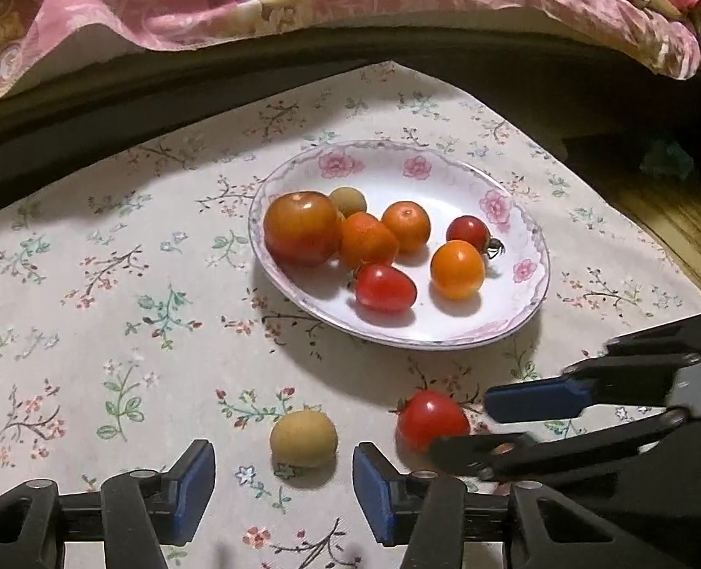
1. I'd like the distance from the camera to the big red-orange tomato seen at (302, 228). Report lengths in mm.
252
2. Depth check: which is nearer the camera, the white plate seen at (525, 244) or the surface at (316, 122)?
white plate seen at (525, 244)
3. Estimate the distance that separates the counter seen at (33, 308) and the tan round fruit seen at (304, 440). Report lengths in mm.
191
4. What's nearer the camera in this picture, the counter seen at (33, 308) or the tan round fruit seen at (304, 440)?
tan round fruit
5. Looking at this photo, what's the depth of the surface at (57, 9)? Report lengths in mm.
244
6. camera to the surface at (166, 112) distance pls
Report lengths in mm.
356
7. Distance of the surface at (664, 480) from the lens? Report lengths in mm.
94
